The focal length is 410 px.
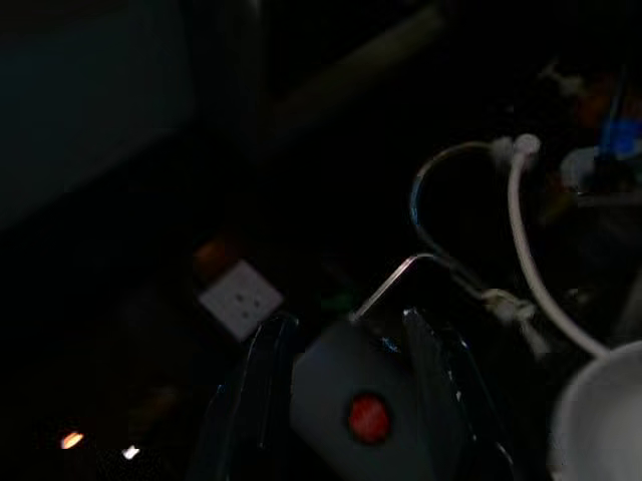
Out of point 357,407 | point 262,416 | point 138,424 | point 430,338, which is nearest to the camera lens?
point 262,416

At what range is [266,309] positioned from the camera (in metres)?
0.530

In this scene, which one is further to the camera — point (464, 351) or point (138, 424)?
point (138, 424)

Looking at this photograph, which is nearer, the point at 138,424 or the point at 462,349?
the point at 462,349

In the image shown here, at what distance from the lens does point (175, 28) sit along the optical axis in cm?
52.7

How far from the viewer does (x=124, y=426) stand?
469 mm

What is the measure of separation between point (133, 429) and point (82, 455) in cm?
5.7

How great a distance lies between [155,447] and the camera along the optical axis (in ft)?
1.507

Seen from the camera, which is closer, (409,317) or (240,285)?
(409,317)

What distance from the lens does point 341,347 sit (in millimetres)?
396

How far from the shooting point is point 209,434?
0.068 meters

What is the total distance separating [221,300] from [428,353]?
1.543 feet

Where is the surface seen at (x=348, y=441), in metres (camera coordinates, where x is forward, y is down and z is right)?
(0.369, 0.181, 0.020)

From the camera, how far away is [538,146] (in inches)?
19.62

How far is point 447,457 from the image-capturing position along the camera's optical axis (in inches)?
2.86

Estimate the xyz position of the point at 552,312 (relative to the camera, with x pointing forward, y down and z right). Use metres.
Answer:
(0.385, 0.068, 0.212)

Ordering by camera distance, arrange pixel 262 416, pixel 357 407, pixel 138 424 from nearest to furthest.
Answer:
pixel 262 416
pixel 357 407
pixel 138 424

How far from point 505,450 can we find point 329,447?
353 millimetres

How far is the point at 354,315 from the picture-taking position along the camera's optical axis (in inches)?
16.92

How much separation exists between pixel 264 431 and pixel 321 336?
339 mm

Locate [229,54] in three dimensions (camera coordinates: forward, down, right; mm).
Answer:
(491, -223, -117)

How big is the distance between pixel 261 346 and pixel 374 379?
0.325 meters
